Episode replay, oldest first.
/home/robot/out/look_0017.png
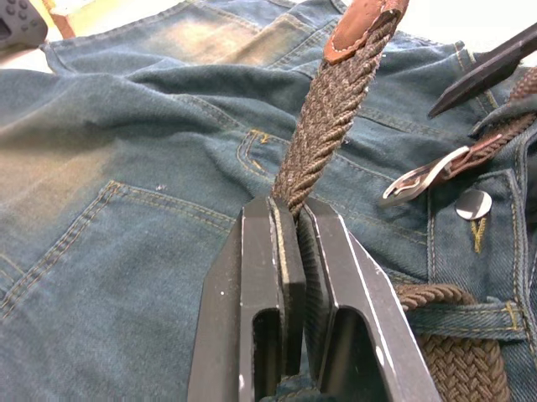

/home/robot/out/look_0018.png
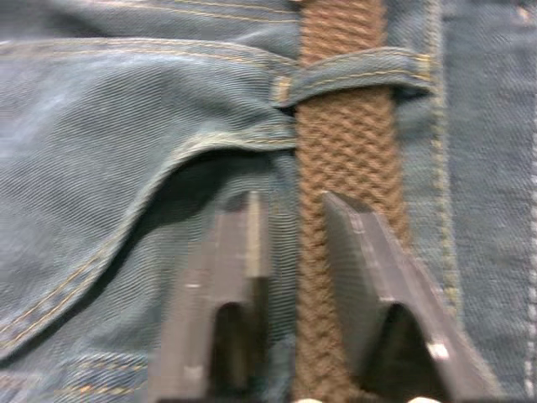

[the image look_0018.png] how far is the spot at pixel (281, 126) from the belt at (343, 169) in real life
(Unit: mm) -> 25 mm
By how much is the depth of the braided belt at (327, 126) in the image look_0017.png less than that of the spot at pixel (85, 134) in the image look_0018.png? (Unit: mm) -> 25 mm
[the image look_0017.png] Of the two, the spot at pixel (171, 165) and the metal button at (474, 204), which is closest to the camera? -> the metal button at (474, 204)
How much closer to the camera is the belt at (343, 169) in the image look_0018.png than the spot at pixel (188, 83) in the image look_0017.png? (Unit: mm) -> 191 mm
